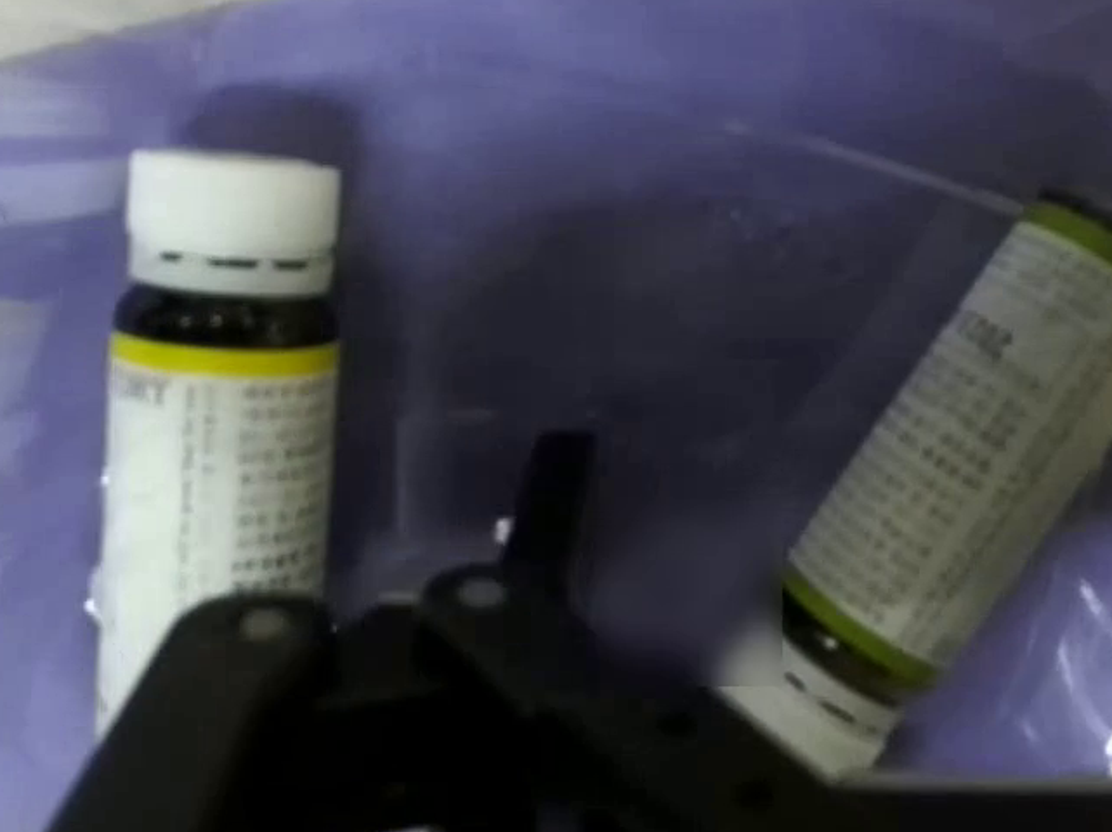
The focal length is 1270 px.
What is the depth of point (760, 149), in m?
0.162
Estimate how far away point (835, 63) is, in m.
0.161
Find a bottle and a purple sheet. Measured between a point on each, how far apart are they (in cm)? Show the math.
Bottle: pixel (221, 340), depth ≈ 13.4 cm
Purple sheet: pixel (691, 123), depth ≈ 16.0 cm
Difference across the image ≈ 5.7 cm
Depth difference = 16.0 − 13.4 = 2.6 cm
Distance = √(difference across the image² + depth difference²) = √(5.7² + 2.6²) = 6.3 cm
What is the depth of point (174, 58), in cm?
15.0
